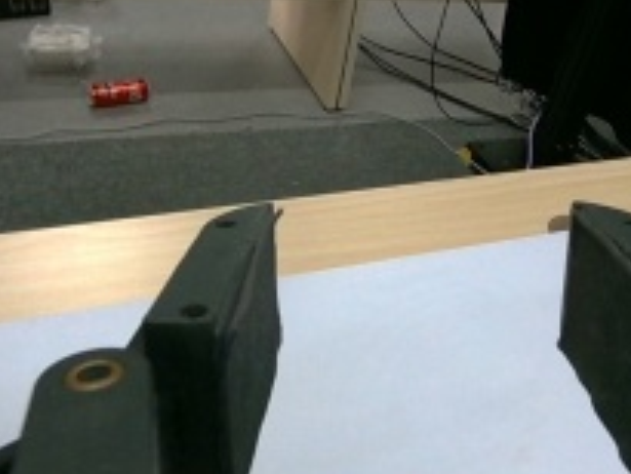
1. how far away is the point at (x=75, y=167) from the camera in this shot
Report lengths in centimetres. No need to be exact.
approx. 153 cm
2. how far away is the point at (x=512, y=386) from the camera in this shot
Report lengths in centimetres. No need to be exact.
approx. 35 cm
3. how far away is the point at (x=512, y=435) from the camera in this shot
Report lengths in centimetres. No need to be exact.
approx. 33 cm
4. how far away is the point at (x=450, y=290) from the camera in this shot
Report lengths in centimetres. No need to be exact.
approx. 40 cm
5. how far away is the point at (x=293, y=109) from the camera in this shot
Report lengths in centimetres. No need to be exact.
approx. 186 cm
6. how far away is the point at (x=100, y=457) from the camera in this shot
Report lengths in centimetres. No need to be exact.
approx. 6 cm
